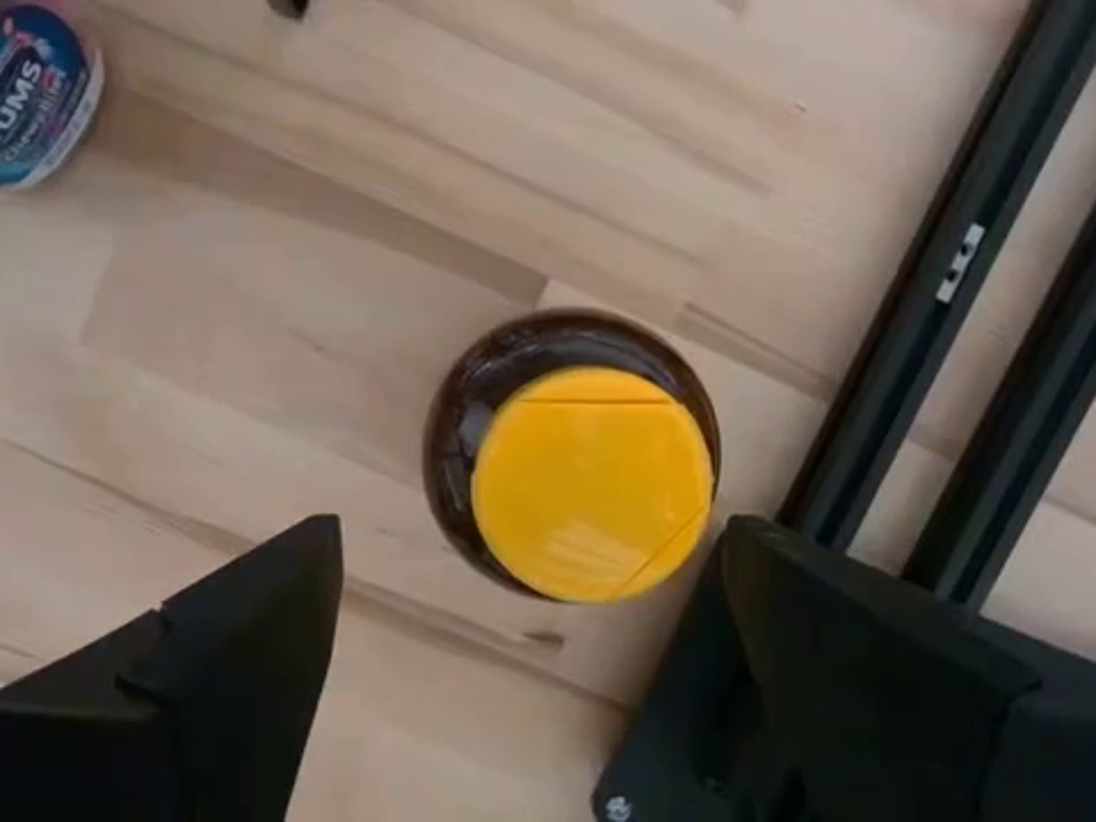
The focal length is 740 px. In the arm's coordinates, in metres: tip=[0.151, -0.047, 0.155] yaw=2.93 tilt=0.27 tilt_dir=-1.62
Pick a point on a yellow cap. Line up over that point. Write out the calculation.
Yellow cap: pixel (592, 478)
Spot straight below the gripper: (534, 490)
Offset right in the image: about 0.012 m
Offset up in the image: about 0.003 m
Image right, in the arm's axes = (cos(yaw), sin(yaw)) = (cos(2.93), sin(2.93)) = (-0.978, 0.210)
Image up, in the arm's axes = (-sin(yaw), cos(yaw)) = (-0.210, -0.978)
Move = offset right * image right + offset up * image up = 0.012 * (-0.978, 0.210) + 0.003 * (-0.210, -0.978) = (-0.012, 0.000) m
Goal = tip + move = (0.151, -0.047) + (-0.012, 0.000) = (0.139, -0.047) m
Length of the move = sqrt((-0.012)^2 + 0.000^2) = 0.012 m
Already lined up (within 0.02 m)? 0.012 < 0.02, so yes
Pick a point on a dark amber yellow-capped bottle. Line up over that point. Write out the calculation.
Dark amber yellow-capped bottle: pixel (571, 423)
Spot straight below the gripper: (534, 490)
Offset right in the image: about 0.007 m
Offset up in the image: about 0.014 m
Image right, in the arm's axes = (cos(yaw), sin(yaw)) = (cos(2.93), sin(2.93)) = (-0.978, 0.210)
Image up, in the arm's axes = (-sin(yaw), cos(yaw)) = (-0.210, -0.978)
Move = offset right * image right + offset up * image up = 0.007 * (-0.978, 0.210) + 0.014 * (-0.210, -0.978) = (-0.010, -0.012) m
Goal = tip + move = (0.151, -0.047) + (-0.010, -0.012) = (0.141, -0.059) m
Length of the move = sqrt((-0.010)^2 + (-0.012)^2) = 0.016 m
Already lined up (within 0.02 m)? 0.016 < 0.02, so yes
